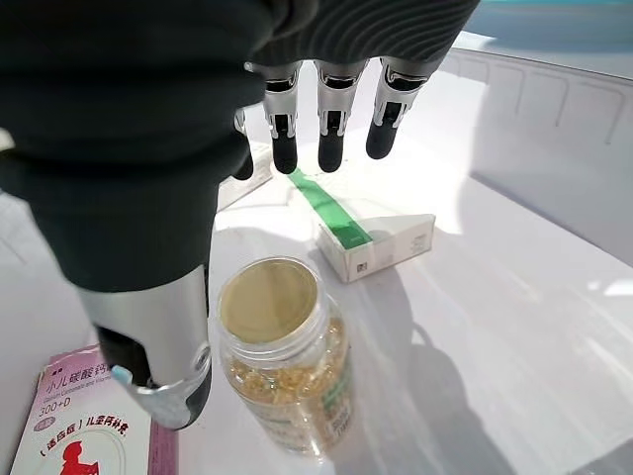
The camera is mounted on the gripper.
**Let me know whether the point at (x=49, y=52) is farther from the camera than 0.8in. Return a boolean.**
true

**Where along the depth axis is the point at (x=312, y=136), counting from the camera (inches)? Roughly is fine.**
Depth: 16in.

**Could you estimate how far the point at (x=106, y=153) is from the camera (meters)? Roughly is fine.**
0.05m, roughly.

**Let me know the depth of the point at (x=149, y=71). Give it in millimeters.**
About 43mm from the camera.

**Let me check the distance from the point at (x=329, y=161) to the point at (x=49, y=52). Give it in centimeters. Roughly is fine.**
Best guess: 13cm.

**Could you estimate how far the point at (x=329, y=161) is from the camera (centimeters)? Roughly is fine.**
Estimated at 16cm.

